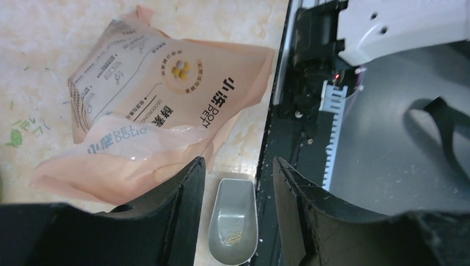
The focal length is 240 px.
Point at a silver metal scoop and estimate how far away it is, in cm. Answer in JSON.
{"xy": [232, 238], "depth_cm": 42.2}
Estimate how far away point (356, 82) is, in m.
0.435
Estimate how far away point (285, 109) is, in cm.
41.9
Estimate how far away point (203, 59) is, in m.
0.255
